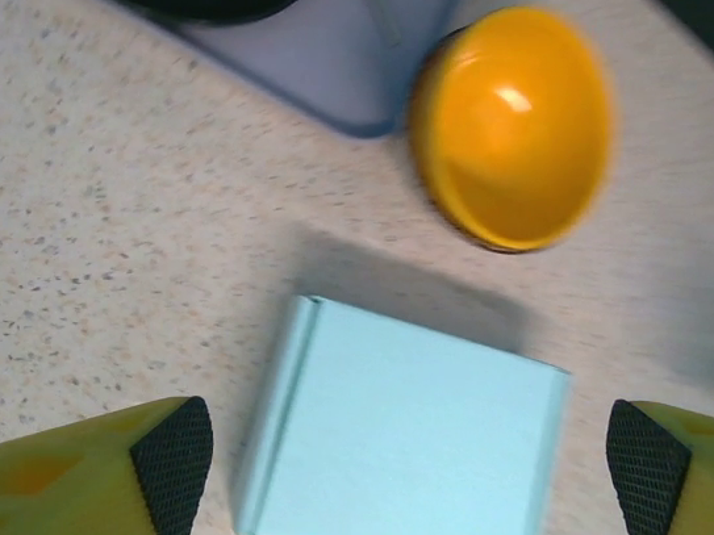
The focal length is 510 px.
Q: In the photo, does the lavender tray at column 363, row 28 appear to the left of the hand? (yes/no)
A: yes
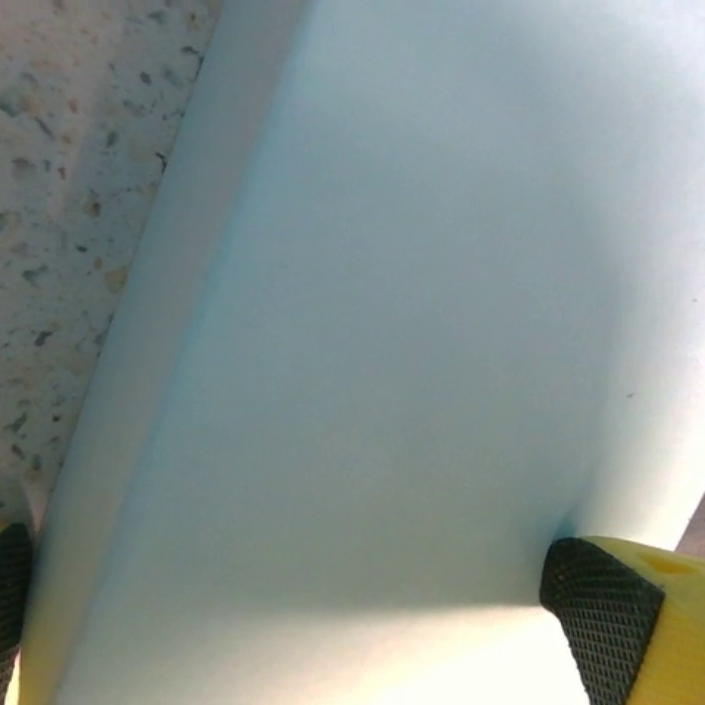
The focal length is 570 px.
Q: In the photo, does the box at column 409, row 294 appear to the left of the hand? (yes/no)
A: no
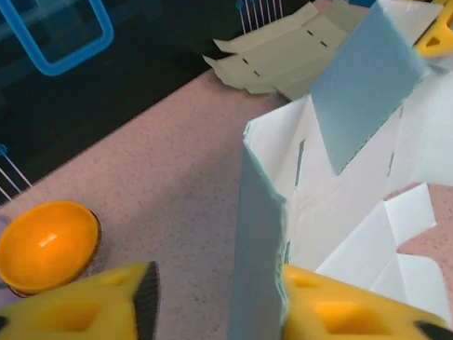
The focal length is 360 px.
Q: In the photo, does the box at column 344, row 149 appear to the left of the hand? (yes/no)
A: no
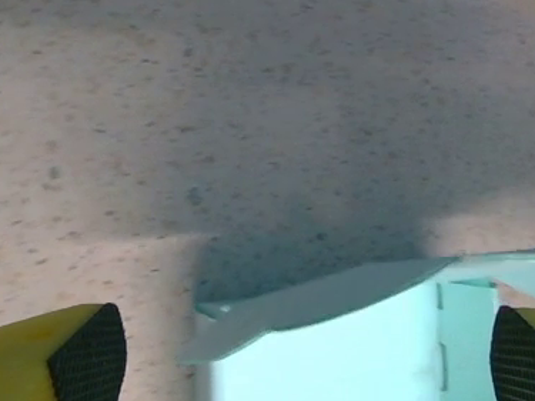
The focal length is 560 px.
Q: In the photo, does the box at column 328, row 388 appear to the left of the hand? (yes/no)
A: no
